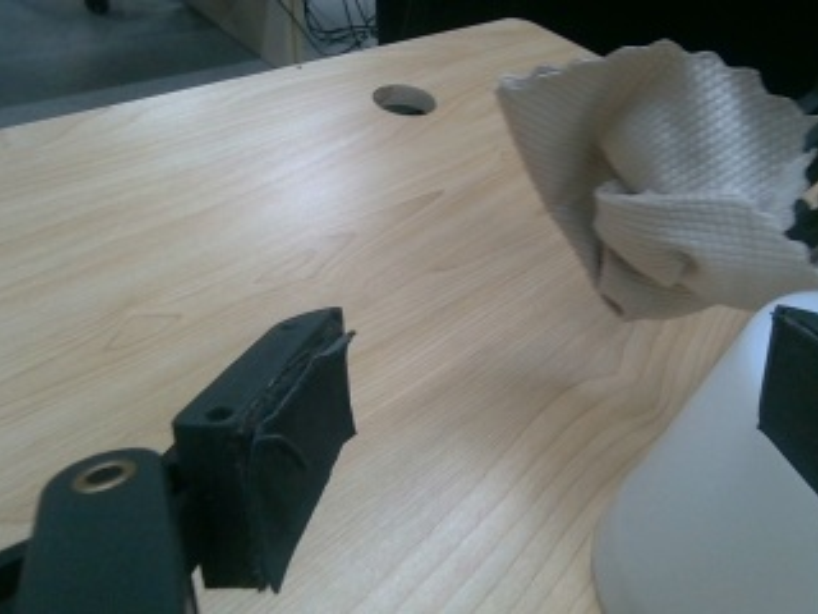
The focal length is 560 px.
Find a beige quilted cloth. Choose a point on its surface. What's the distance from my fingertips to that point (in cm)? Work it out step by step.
Where the fingertips would meet: at (546, 339), depth ≈ 11.2 cm
Beige quilted cloth: at (660, 141), depth ≈ 19.5 cm
Forward = object depth − fingertip depth = 19.5 − 11.2 = 8.3 cm
Right of the fingertips ≈ 4.8 cm
Down from the fingertips ≈ -6.5 cm
Straight-line distance = √(forward² + right² + down²) = √(8.3² + 4.8² + (-6.5)²) = 11.6 cm
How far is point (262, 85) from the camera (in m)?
0.401
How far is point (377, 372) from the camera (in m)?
0.251
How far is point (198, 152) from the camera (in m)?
0.334
